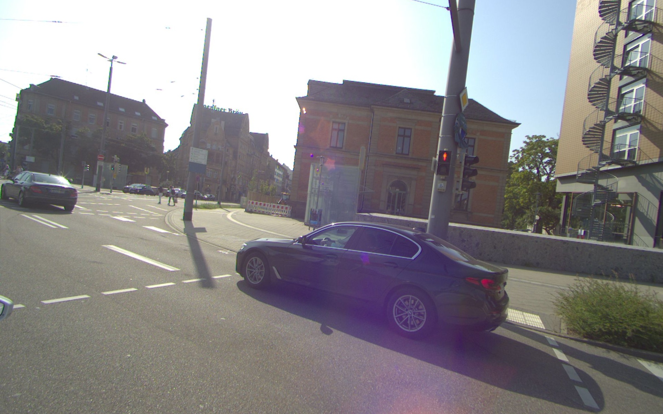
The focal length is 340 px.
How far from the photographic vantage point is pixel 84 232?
10127mm

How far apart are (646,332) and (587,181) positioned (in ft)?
95.7

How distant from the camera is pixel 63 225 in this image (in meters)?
10.9

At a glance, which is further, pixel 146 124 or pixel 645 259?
pixel 146 124

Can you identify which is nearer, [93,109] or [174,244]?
[174,244]

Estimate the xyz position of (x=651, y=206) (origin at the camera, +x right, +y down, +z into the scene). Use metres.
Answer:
(24.06, -0.69, 25.75)

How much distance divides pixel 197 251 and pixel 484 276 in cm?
791

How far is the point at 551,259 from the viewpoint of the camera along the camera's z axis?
14.1 meters

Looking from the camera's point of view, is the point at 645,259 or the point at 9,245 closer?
the point at 9,245

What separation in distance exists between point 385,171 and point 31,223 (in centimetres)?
2546

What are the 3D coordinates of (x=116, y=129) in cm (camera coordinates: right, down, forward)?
(-4687, -1812, 7373)

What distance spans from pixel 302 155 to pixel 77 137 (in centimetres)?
6259

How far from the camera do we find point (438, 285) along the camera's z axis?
4.46 m

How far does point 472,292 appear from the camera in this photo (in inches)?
169

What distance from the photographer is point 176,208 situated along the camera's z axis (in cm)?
2828

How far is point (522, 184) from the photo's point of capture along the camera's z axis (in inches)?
2316

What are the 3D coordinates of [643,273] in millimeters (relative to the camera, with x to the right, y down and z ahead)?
(12364, 2179, 13561)

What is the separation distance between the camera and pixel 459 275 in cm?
439

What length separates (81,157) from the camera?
64.6 metres

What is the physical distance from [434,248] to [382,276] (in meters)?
0.83

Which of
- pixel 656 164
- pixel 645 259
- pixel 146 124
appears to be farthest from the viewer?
pixel 146 124

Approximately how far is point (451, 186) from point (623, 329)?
381 centimetres

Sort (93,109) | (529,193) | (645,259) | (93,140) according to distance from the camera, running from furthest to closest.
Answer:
(93,109) → (93,140) → (529,193) → (645,259)
